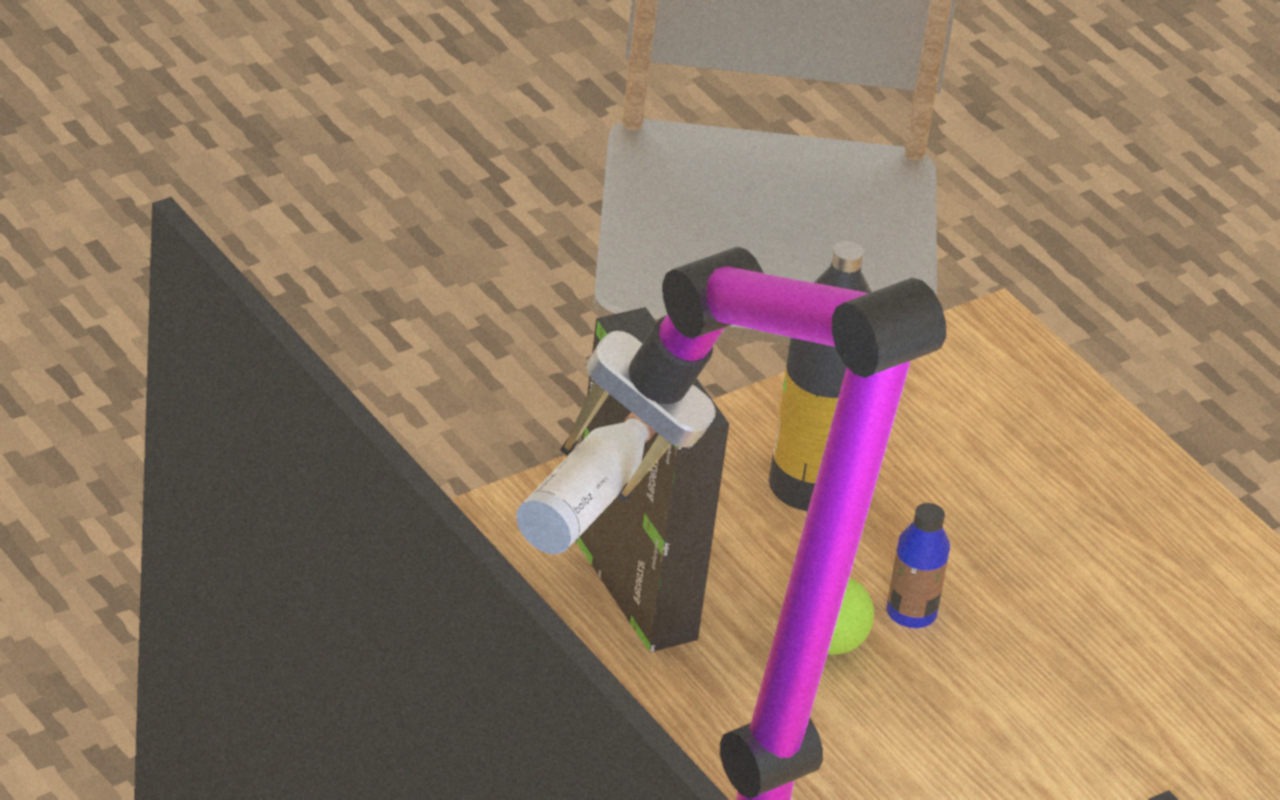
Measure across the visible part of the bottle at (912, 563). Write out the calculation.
Real span ≈ 5.2 cm
Edges: (894, 560), (945, 570)
Apparent span = √((945 - 894)² + (570 - 560)²) = 52 px
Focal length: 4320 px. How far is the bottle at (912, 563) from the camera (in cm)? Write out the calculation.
Depth = focal length × real span / apparent span = 4320 × 5.2 / 52 = 432.0 cm
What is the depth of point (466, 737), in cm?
373.8
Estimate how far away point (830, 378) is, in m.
4.349
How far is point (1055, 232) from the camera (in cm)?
644.1
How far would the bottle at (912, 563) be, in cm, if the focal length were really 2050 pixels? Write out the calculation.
Depth = focal length × real span / apparent span = 2050 × 5.2 / 52 = 205.0 cm
